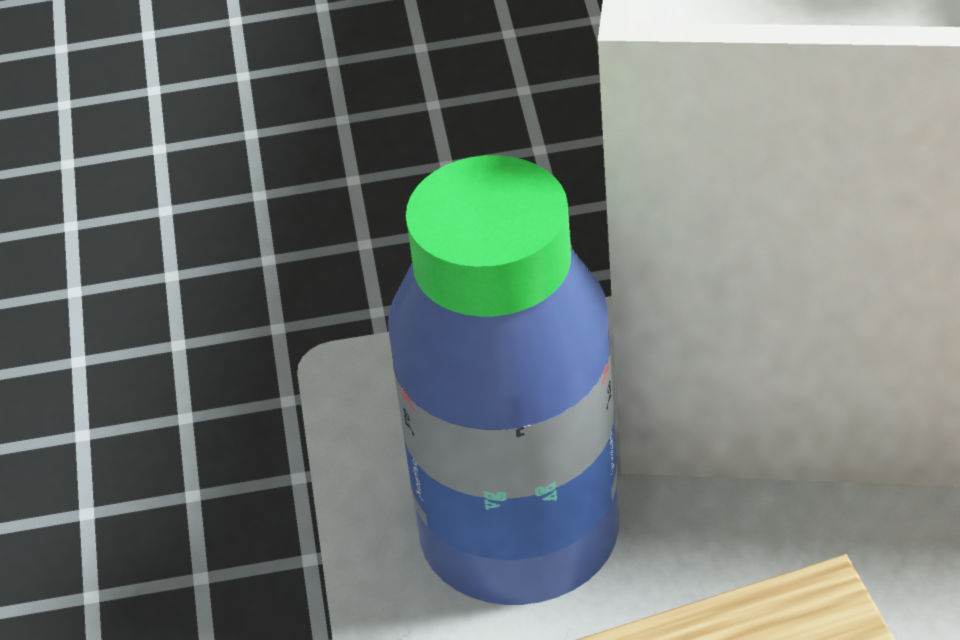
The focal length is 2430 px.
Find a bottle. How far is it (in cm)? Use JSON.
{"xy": [504, 385], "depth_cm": 45.4}
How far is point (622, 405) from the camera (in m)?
0.507
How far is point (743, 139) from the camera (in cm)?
45.0
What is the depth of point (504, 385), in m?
0.454
